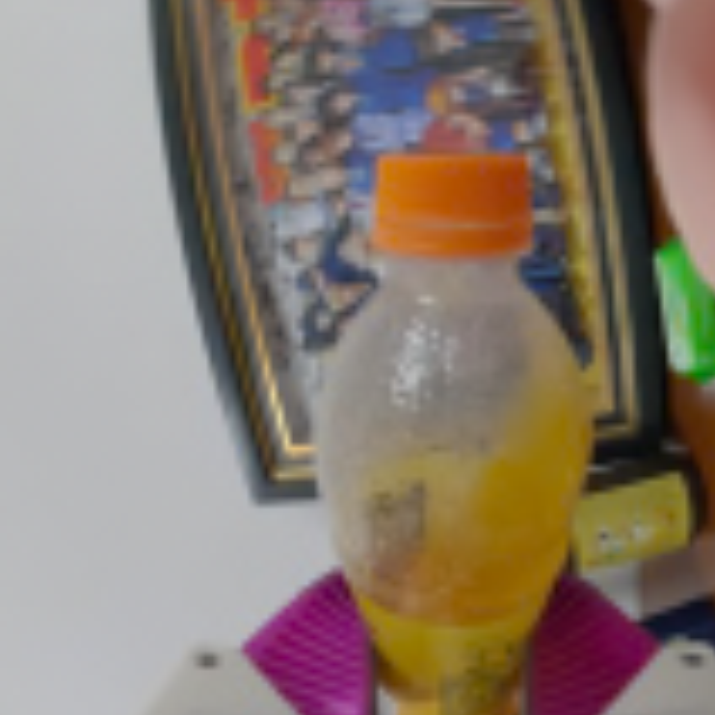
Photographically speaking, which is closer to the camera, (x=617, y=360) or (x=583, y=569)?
(x=583, y=569)

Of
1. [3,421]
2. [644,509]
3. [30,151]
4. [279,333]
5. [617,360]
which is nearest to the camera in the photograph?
[644,509]

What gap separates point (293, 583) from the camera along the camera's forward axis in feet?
1.988

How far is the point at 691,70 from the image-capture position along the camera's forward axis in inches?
5.41

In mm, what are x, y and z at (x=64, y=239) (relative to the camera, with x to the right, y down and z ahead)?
(-306, -115, 543)

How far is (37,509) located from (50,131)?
433 millimetres

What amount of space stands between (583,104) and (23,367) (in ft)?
2.002

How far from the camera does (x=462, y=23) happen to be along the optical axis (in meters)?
0.371

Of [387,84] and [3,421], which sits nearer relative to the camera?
[387,84]

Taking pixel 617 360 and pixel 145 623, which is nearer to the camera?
pixel 617 360

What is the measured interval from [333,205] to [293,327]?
104 millimetres

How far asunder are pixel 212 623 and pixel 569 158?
0.618m

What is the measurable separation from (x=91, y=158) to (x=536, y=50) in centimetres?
42.3

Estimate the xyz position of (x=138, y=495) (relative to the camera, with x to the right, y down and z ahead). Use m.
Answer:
(-0.244, 0.150, 0.604)

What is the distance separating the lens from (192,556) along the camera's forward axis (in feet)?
2.016

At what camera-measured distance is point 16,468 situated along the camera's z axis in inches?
24.47

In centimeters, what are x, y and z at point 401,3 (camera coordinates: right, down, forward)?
(2.3, -25.9, 37.7)

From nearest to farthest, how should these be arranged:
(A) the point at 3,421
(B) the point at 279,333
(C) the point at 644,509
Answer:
(C) the point at 644,509, (B) the point at 279,333, (A) the point at 3,421

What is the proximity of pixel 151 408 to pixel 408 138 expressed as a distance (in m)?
0.364

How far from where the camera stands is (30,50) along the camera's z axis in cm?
49.9

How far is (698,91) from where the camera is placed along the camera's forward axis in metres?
0.141

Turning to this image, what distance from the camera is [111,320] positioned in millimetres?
557

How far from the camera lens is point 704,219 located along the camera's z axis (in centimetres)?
14.9
